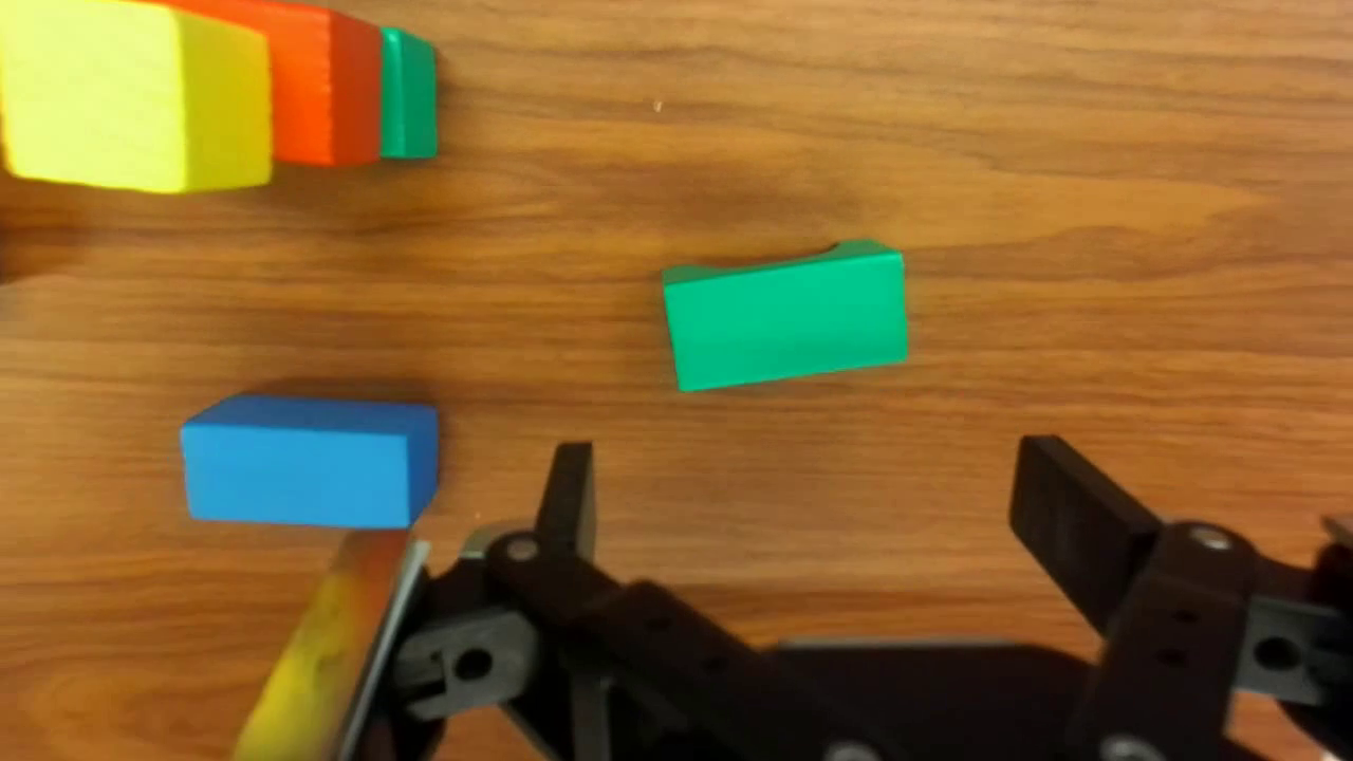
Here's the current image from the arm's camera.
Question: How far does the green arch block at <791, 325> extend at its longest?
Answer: About 6.1 cm.

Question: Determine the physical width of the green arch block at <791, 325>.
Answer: About 3.0 cm.

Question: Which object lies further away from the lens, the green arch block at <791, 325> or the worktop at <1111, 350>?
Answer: The worktop.

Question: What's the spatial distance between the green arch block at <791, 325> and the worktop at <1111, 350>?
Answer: About 11.3 cm.

